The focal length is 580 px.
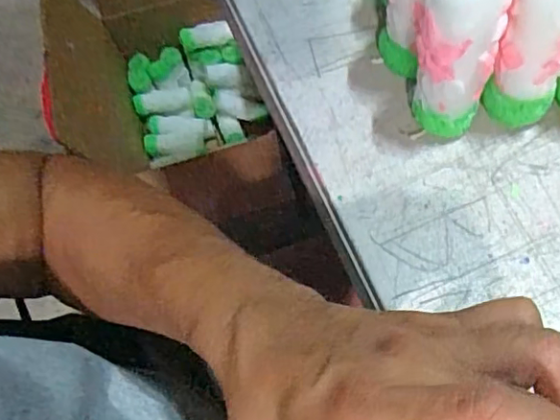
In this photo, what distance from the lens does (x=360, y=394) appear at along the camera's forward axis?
0.178 m

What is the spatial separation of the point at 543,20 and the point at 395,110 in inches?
4.17

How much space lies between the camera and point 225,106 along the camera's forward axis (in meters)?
1.284

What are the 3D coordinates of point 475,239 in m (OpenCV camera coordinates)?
(0.114, 0.017, 0.317)

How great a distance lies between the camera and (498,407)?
15.0 cm

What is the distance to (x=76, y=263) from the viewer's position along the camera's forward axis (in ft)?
1.160

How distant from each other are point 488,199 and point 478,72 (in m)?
0.074

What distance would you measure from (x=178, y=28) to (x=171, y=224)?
1.055 m

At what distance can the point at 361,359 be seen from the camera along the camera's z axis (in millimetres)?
191

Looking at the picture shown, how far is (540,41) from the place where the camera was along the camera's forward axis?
0.287m

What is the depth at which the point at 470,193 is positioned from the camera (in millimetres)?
331

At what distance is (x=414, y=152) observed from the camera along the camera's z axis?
34.9 cm

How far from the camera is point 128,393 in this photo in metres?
0.362

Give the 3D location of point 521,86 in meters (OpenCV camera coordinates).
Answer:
(0.138, -0.069, 0.314)

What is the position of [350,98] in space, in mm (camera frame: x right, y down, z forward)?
(49, -70, 374)
